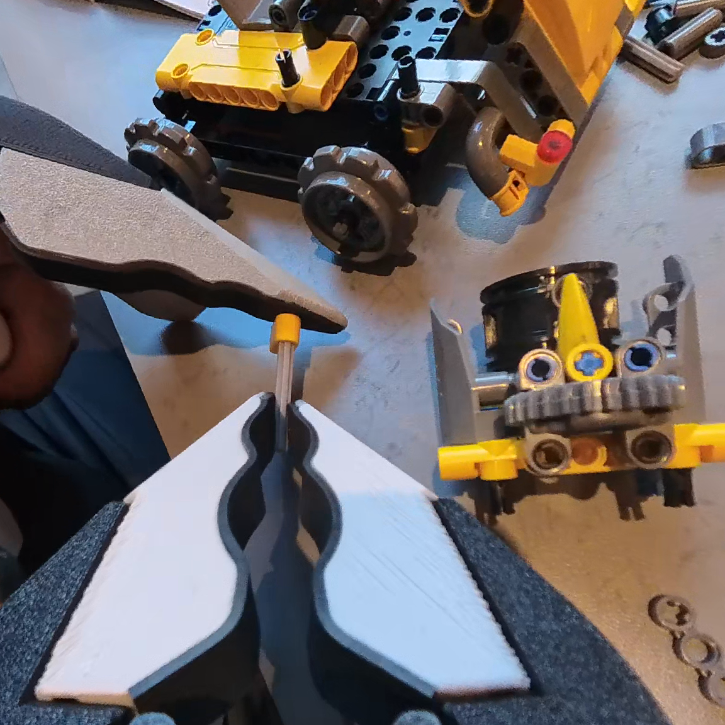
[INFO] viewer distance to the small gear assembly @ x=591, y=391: 9.1 centimetres.
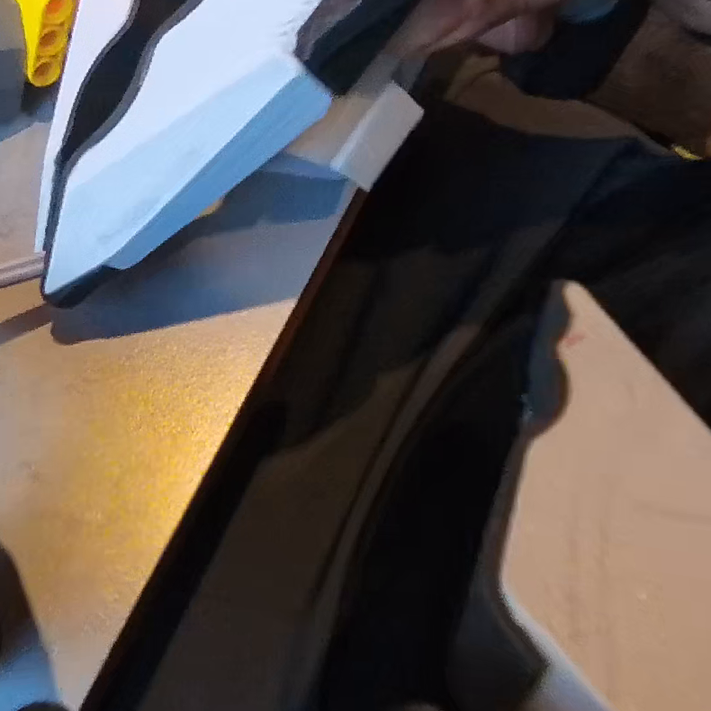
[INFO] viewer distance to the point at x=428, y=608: 16.3 centimetres.
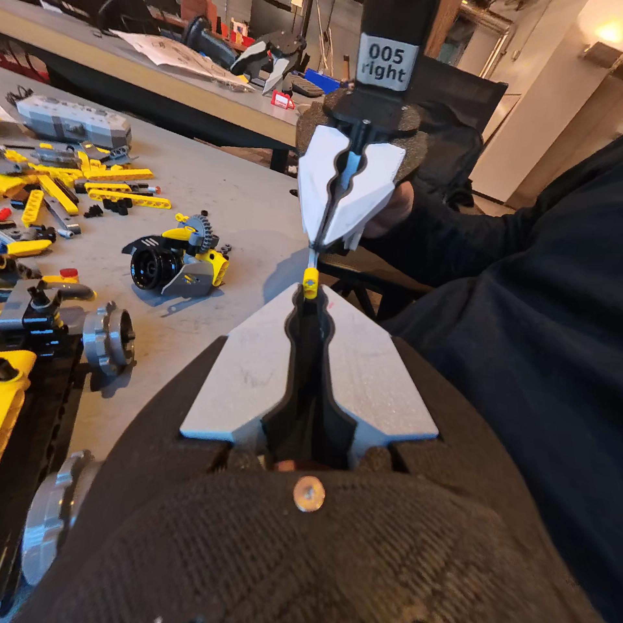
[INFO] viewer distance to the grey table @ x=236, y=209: 34.1 centimetres.
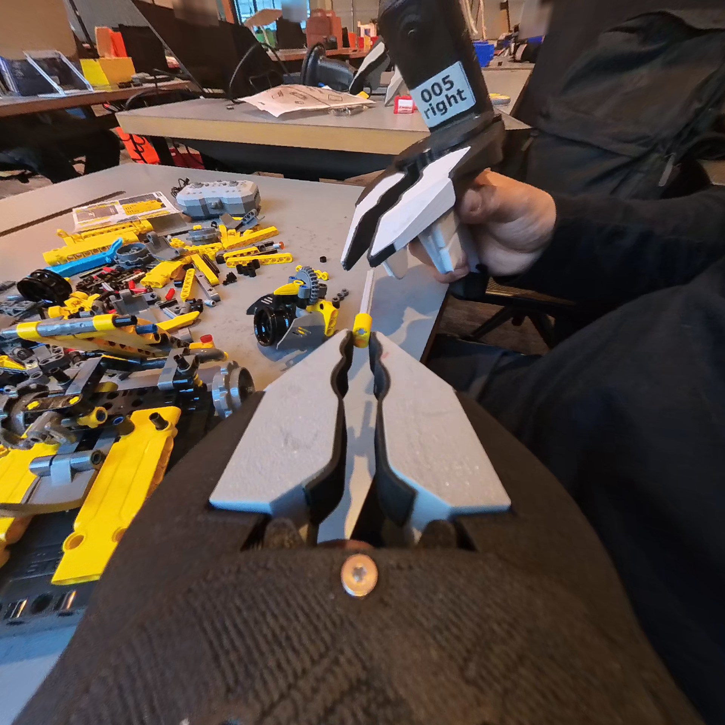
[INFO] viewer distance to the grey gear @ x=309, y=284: 22.4 centimetres.
